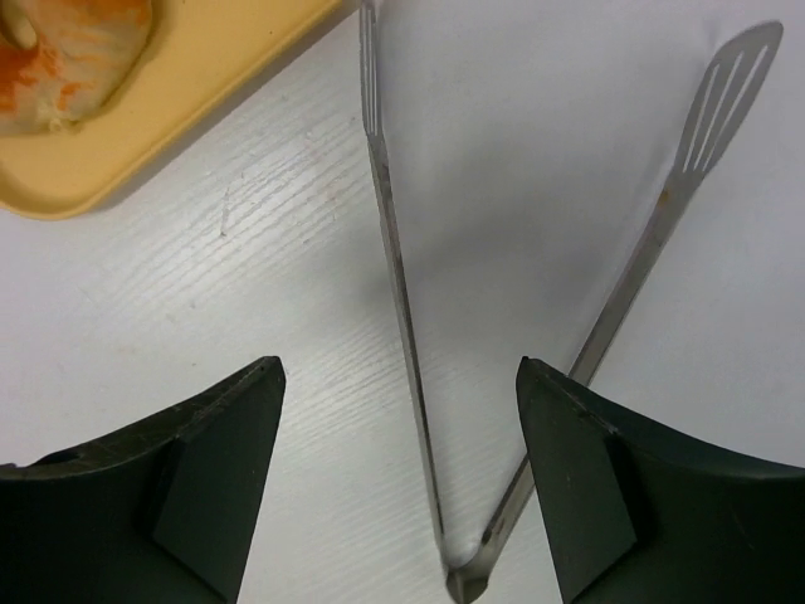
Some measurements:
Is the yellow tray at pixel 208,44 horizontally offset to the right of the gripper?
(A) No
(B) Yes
A
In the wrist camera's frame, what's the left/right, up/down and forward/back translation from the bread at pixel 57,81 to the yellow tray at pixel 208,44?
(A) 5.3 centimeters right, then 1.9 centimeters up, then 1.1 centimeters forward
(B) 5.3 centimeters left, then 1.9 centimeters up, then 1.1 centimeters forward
A
